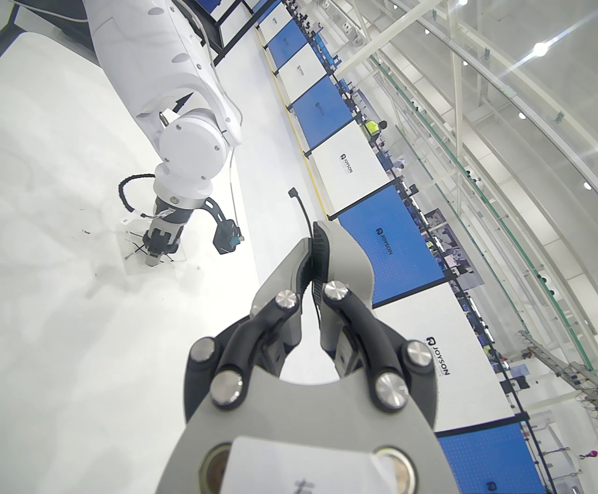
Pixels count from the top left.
Q: Give the 3D distance separating the point at [264, 102] and the point at [292, 177]. I need it in m.
A: about 1.78 m
Q: i need the depth for the point at [359, 201]
I need it in m.
A: about 3.58 m
Q: The point at [459, 408] is less than 0.9 m from camera, true? Reply YES or NO.
A: NO
Q: Camera distance of the point at [123, 27]? I need it in m.
A: about 0.20 m
Q: the depth at the point at [264, 102]? I need it in m.
A: about 4.03 m
Q: I want to know how far the point at [123, 27] is from the point at [443, 172]. I need it in m.
A: about 5.99 m
Q: How far is the point at [292, 177] from where the picture was taken? I need it in m.
A: about 3.44 m
Q: At what distance from the camera does the point at [378, 330] appear? I need it in m.
A: about 0.08 m
